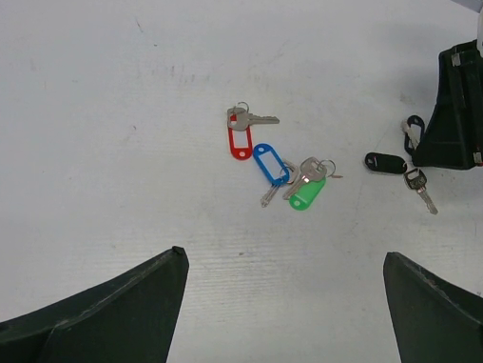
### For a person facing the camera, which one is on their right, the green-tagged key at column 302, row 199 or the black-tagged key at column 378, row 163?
The green-tagged key

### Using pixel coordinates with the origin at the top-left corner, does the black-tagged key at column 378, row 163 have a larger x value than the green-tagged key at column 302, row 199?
Yes

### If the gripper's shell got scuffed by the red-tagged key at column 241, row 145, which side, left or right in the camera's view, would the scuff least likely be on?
Right

